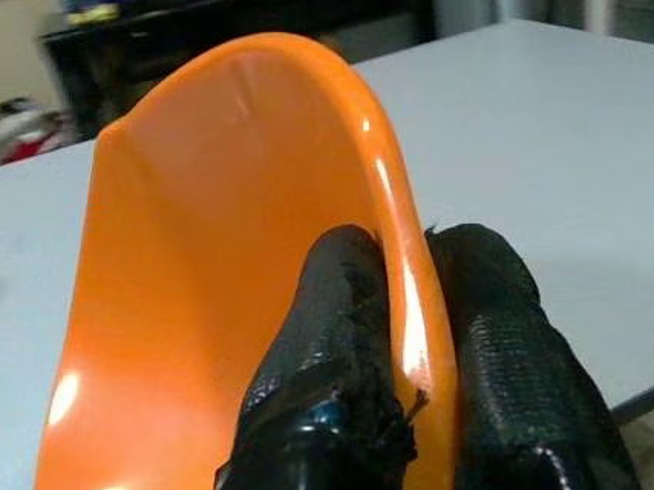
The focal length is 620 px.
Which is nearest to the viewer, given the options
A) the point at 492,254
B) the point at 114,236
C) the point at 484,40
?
the point at 492,254

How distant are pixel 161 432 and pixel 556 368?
0.538 feet

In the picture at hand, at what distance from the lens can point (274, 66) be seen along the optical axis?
4.62 inches

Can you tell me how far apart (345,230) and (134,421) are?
14.5cm

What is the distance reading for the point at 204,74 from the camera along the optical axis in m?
0.14

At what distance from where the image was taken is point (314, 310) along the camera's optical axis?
7.2 centimetres

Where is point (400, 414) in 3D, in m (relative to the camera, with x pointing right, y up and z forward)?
(0.007, -0.017, 0.063)

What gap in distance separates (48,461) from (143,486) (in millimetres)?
31

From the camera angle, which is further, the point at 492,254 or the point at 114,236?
the point at 114,236

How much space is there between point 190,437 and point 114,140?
0.09 meters

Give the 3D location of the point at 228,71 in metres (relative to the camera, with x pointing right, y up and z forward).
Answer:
(-0.021, 0.038, 0.135)

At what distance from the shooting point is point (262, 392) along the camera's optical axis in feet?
0.22

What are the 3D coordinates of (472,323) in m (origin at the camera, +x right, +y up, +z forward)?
(0.016, -0.009, 0.069)

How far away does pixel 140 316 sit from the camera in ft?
0.67

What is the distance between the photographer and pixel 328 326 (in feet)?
0.22

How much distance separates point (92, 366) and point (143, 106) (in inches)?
3.35

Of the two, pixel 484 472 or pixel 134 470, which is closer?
pixel 484 472

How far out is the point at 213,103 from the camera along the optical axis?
0.482ft

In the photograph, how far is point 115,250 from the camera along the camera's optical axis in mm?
196

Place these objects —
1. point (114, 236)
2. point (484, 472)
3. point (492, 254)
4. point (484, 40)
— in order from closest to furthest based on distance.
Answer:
point (484, 472) < point (492, 254) < point (114, 236) < point (484, 40)

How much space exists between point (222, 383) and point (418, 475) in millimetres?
143

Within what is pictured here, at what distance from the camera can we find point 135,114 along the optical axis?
0.18m

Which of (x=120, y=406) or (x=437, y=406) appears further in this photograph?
(x=120, y=406)
